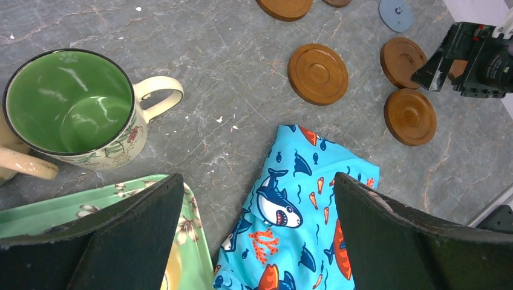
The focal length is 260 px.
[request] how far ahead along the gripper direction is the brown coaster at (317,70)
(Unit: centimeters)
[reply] The gripper's remaining advance to be level with the brown coaster at (317,70) is 29.7 cm.
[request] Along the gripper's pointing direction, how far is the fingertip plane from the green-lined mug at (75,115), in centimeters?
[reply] Along the tool axis, the green-lined mug at (75,115) sits beyond the tool tip by 15.0 cm.
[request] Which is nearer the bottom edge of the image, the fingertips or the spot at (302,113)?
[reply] The fingertips are closer to the bottom edge than the spot at (302,113).
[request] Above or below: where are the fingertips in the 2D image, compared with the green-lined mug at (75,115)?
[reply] The fingertips appear below the green-lined mug at (75,115) in the 2D image.
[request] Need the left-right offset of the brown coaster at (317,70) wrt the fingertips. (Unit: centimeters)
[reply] To be in line with the brown coaster at (317,70), the fingertips should slide 10.1 cm to the right.
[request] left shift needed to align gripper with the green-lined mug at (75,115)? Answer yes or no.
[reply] yes
